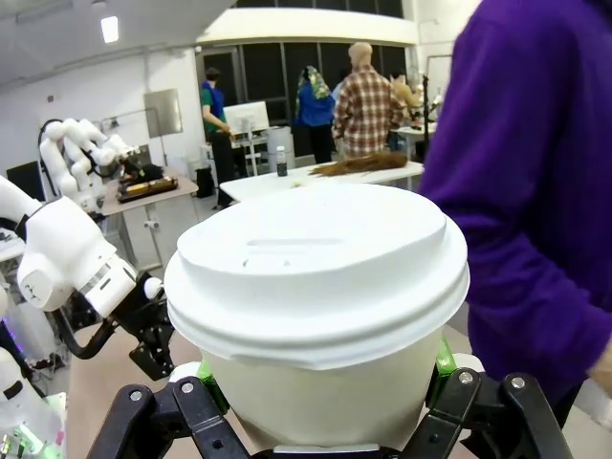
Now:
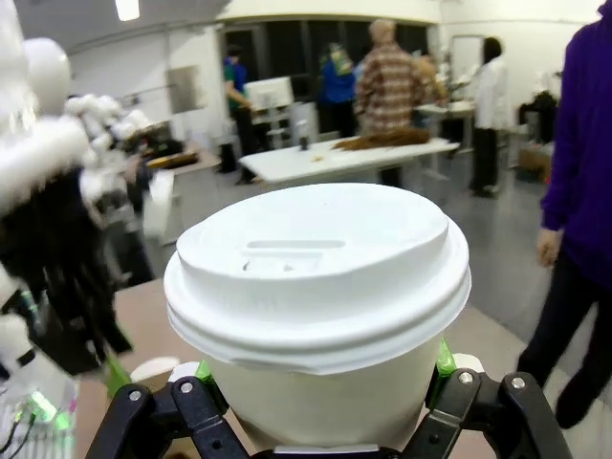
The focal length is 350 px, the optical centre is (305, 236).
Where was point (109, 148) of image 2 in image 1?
[88, 173]
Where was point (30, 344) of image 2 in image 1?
[16, 376]
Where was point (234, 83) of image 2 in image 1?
[211, 107]
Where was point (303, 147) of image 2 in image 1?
[281, 173]
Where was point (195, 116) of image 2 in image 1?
[173, 140]
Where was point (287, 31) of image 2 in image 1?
[264, 54]
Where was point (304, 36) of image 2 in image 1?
[282, 59]
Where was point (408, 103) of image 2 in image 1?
[385, 127]
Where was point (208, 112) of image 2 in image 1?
[186, 136]
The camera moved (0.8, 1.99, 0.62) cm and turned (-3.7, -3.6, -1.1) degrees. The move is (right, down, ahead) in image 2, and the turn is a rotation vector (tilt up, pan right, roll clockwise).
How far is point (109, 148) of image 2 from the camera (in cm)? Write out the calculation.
Same point in image 1: (88, 173)
Lens distortion: too large to triangulate
Depth by eye ≈ 247.3 cm
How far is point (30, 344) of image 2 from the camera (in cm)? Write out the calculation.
Same point in image 1: (16, 376)
Lens distortion: too large to triangulate
Depth by eye ≈ 57.3 cm
